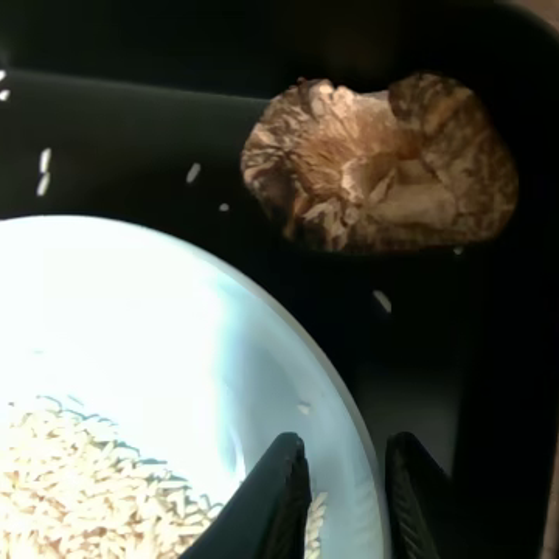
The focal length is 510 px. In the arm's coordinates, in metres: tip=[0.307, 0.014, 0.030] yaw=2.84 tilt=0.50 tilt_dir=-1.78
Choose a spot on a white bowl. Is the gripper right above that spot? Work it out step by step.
White bowl: pixel (109, 342)
Spot straight below the gripper: (340, 457)
Error right in the image ≈ -0.054 m
Error up in the image ≈ 0.020 m
Image right, in the arm's axes = (cos(yaw), sin(yaw)) = (cos(2.84), sin(2.84)) = (-0.955, 0.297)
Image up, in the arm's axes = (-sin(yaw), cos(yaw)) = (-0.297, -0.955)
Move = error right × image right + error up × image up = -0.054 × (-0.955, 0.297) + 0.020 × (-0.297, -0.955) = (0.046, -0.035) m
Goal = tip + move = (0.307, 0.014) + (0.046, -0.035) = (0.353, -0.021) m
Length of the move = √(0.046² + (-0.035)²) = 0.058 m
Lined up (within 0.02 m)? 0.058 ≥ 0.02, so no
